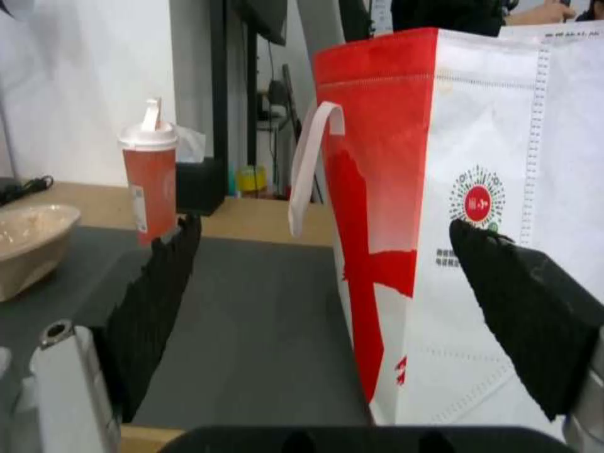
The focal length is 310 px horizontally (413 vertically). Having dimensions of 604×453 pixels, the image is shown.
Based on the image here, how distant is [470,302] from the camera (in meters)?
0.242

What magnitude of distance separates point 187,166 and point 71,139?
17.53 inches

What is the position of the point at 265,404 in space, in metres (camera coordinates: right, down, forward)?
(-0.043, 0.148, 0.338)

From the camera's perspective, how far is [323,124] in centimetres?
27.6

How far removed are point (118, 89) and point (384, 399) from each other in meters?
0.942

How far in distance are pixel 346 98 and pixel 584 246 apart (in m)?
0.203

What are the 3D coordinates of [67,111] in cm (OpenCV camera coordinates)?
(-70.0, -25.8, 89.1)

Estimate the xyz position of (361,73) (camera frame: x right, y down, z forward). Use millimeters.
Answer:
(48, -96, 254)

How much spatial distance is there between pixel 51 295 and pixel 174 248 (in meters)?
0.510

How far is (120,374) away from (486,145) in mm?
244

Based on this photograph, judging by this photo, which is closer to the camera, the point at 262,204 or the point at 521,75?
the point at 521,75

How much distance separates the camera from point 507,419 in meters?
0.261

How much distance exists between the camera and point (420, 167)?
231 mm

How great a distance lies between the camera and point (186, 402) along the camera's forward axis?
0.332 meters

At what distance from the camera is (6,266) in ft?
1.354

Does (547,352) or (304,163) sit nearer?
(547,352)

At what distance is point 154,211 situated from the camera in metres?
0.480

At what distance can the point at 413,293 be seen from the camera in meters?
0.246

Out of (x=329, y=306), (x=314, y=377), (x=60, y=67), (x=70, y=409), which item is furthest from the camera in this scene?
(x=60, y=67)

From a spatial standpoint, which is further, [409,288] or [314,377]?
[314,377]

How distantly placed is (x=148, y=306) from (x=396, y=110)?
0.206 metres

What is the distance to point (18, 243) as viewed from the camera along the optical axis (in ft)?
1.701

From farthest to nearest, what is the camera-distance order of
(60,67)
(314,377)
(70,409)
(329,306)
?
(60,67) → (329,306) → (314,377) → (70,409)
